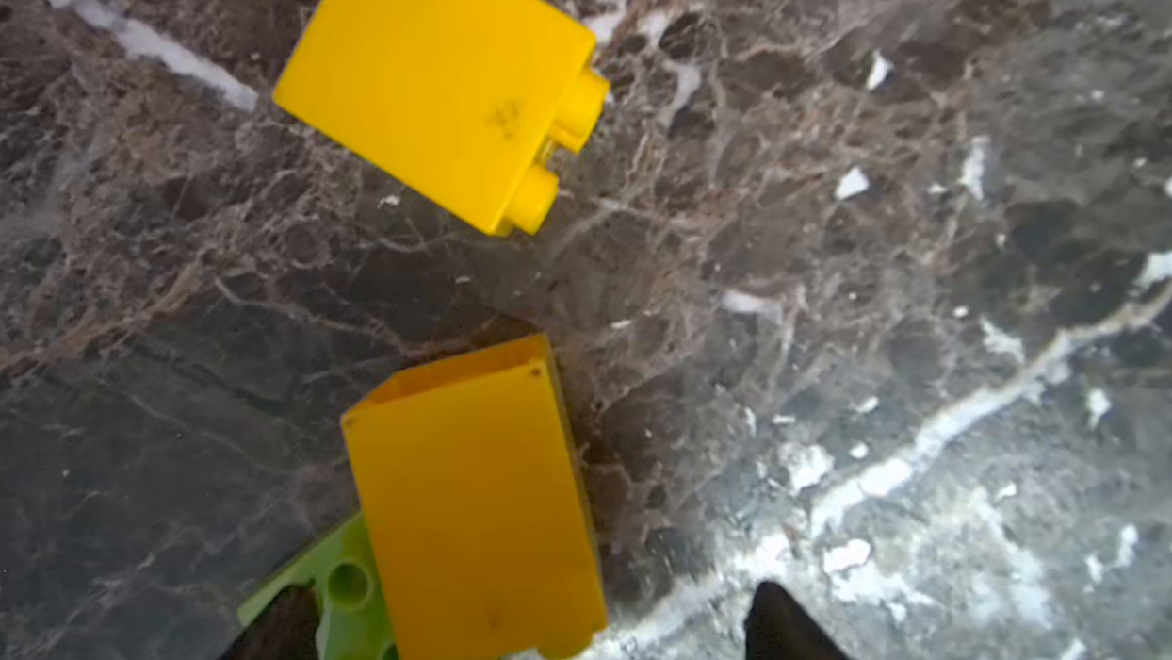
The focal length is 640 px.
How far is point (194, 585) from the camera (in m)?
0.129
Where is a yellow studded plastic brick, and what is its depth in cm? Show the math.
Location: (458, 434)
Opposite edges: (372, 540), (583, 489)
Span in pixels = √((583 − 372)² + (540 − 489)²) = 217 px
True span ≈ 3.2 cm
Depth = focal length × true span ÷ span in pixels = 640 × 3.2 ÷ 217 = 9.4 cm
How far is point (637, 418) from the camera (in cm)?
12.4
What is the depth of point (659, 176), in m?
0.123
